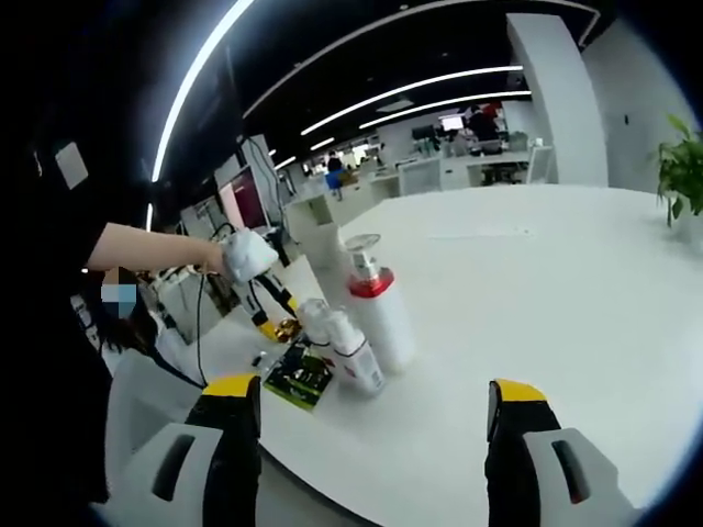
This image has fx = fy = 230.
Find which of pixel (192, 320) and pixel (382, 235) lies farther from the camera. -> pixel (192, 320)
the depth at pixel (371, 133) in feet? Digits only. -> 15
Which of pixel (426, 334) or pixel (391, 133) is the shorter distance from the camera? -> pixel (426, 334)
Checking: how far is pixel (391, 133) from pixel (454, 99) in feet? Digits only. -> 6
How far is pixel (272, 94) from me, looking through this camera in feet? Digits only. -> 9
